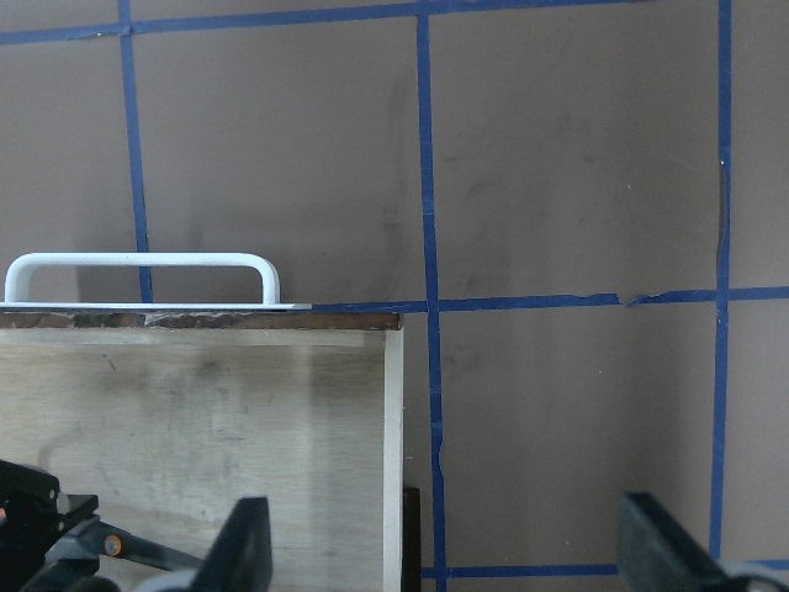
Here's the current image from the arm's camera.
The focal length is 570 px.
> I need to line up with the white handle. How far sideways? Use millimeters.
left: 243 mm
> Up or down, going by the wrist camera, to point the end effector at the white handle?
up
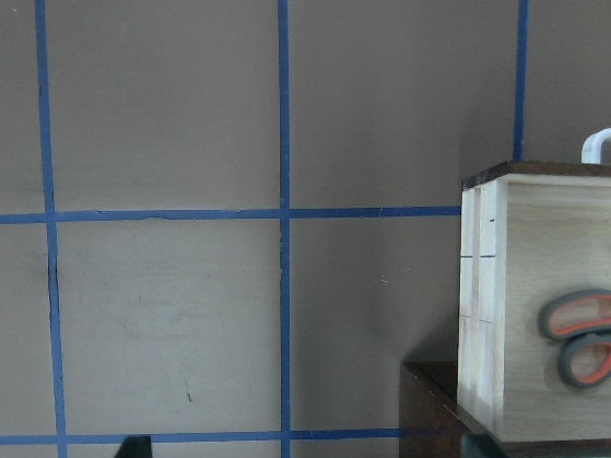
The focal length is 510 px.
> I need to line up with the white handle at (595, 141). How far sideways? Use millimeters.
right: 240 mm
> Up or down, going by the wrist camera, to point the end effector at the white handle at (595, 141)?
up
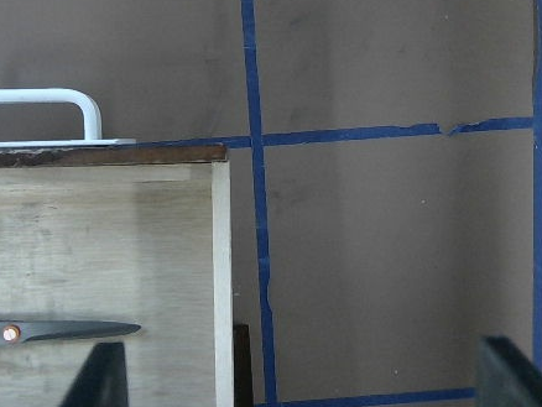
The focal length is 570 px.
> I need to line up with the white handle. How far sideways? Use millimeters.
left: 155 mm
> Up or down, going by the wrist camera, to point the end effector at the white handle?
up
